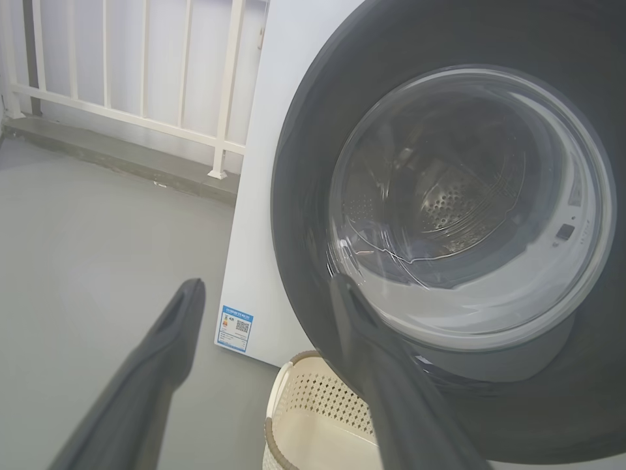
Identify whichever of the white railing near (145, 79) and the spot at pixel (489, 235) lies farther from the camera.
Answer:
I think the white railing near (145, 79).
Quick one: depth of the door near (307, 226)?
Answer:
50 centimetres, roughly.
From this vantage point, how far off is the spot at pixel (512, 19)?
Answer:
Roughly 36 centimetres.
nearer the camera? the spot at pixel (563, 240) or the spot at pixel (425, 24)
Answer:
The spot at pixel (425, 24) is closest.
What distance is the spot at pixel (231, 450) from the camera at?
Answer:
Roughly 51 centimetres from the viewpoint.
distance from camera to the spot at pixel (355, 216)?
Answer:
It's roughly 53 centimetres from the lens.
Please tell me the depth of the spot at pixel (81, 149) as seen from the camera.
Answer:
It's about 120 centimetres away.
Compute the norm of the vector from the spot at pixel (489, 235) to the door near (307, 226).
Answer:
Somewhere around 28 centimetres.
